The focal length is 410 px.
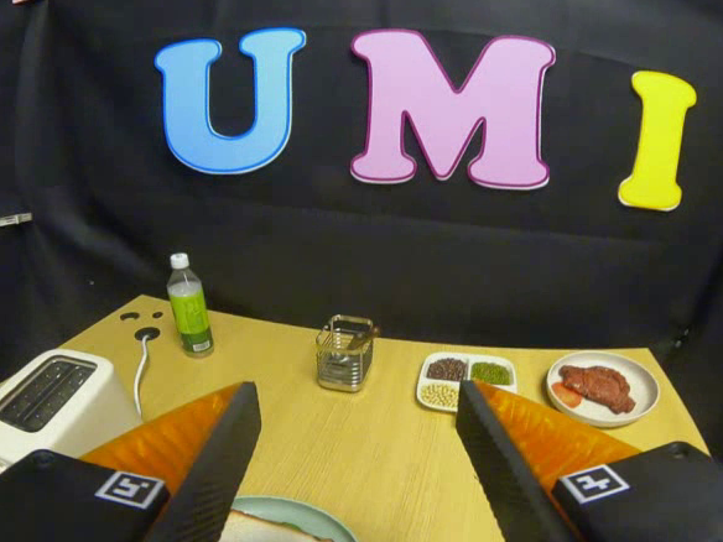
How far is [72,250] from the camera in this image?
33.22 inches

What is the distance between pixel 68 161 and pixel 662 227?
1.338m

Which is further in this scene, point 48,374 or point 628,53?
point 628,53

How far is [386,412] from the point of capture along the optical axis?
551mm

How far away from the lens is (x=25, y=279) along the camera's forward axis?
78.9cm

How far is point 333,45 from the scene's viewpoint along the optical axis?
23.49 inches

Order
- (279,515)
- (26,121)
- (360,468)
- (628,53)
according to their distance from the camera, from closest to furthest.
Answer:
(279,515)
(360,468)
(628,53)
(26,121)

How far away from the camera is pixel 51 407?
296 millimetres

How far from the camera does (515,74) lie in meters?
0.570

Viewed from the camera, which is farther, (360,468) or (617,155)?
(617,155)

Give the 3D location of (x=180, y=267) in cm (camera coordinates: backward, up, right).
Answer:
(-61.9, 0.0, -29.6)

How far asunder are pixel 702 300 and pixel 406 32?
0.902 m

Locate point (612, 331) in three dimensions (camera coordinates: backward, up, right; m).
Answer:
(-0.741, -0.161, 0.530)

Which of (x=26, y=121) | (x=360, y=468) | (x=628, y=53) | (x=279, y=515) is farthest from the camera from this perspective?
(x=26, y=121)

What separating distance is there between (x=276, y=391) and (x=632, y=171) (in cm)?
75.1

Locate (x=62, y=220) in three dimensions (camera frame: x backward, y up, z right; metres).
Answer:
(-0.813, 0.121, -0.752)

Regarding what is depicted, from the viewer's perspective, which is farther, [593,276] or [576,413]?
[593,276]

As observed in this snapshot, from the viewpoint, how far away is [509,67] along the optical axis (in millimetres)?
567

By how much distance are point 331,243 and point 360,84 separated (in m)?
0.333

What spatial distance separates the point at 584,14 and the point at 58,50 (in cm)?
118.7

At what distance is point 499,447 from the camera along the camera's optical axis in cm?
10.2

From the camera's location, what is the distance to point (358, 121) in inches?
25.56

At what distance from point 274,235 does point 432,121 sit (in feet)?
1.248
